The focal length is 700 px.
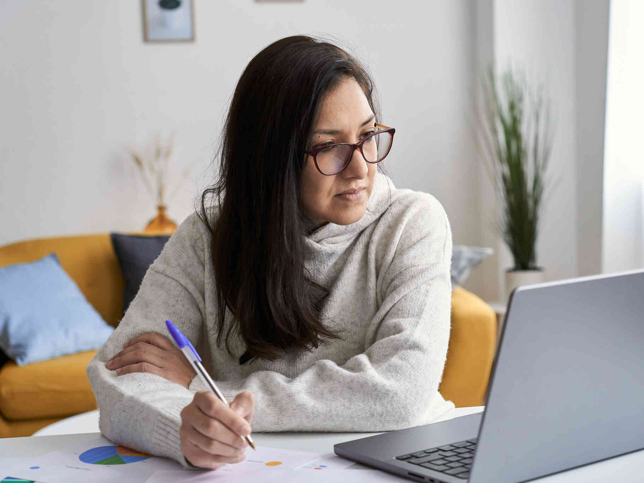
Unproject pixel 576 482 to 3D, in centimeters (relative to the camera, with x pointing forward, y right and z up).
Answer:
(68, 25, -24)

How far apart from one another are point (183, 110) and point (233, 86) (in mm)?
314

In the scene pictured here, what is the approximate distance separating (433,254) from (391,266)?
70mm

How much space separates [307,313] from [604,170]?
241 centimetres

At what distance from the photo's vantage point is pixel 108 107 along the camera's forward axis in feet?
11.8

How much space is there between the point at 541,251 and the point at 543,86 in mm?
852

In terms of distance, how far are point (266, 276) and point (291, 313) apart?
0.07 metres

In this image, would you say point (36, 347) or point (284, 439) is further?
point (36, 347)

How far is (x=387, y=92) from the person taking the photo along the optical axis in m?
3.79

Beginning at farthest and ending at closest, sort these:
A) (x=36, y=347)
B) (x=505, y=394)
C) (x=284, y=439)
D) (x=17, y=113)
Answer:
(x=17, y=113) > (x=36, y=347) > (x=284, y=439) > (x=505, y=394)

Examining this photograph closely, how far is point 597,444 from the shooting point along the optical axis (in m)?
0.71

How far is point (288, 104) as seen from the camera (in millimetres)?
1056

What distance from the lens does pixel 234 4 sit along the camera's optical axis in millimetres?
3659

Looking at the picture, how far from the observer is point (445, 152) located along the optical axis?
389cm

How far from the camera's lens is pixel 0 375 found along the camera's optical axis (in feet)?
8.29

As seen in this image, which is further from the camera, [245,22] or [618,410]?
[245,22]

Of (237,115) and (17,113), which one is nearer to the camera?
(237,115)

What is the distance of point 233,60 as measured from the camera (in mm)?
3691

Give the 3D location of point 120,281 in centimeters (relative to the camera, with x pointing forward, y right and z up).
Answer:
(310, -89, -18)

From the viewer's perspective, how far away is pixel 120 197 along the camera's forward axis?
11.9 ft

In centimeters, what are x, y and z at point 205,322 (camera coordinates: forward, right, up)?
(120, -20, -14)

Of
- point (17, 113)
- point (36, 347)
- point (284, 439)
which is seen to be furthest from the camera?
point (17, 113)

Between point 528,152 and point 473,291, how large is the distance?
0.87 meters
